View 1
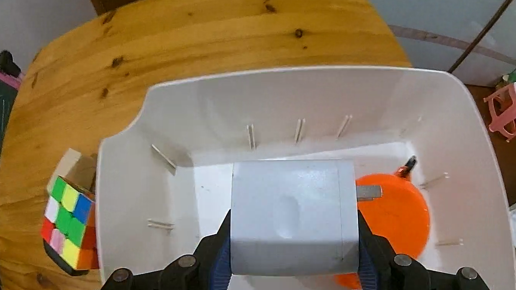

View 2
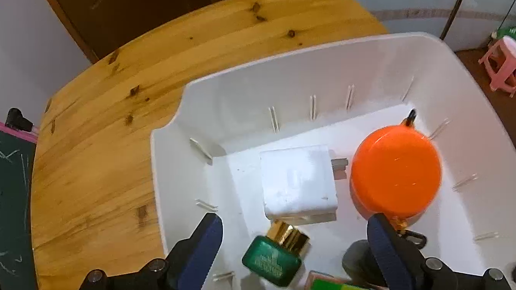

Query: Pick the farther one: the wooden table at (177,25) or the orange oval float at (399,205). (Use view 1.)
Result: wooden table
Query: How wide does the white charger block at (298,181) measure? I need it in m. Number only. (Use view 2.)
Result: 0.054
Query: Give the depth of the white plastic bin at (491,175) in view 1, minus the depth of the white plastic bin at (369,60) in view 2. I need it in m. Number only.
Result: -0.055
